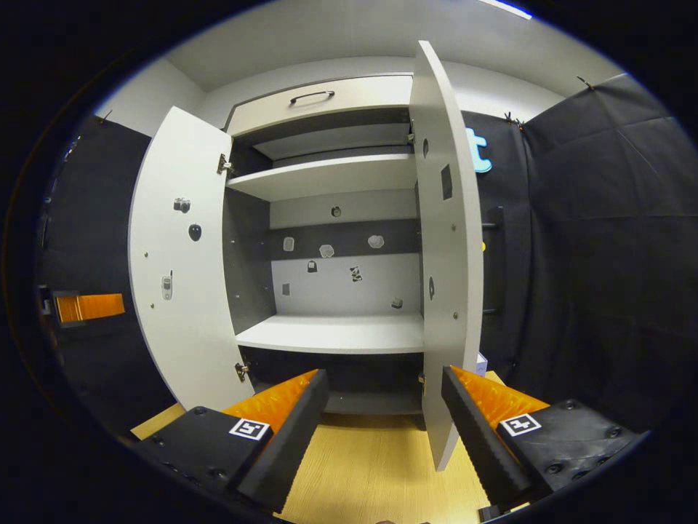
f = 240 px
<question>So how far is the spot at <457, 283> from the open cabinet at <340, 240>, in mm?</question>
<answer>approx. 571 mm</answer>
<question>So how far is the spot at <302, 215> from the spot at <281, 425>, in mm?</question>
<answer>approx. 749 mm</answer>
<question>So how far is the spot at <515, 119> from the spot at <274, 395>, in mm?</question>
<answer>approx. 1508 mm</answer>
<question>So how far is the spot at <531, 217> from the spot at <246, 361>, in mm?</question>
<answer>approx. 1284 mm</answer>
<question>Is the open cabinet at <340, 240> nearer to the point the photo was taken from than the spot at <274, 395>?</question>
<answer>nope</answer>
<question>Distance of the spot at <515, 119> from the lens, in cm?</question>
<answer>approx. 78.5 cm</answer>
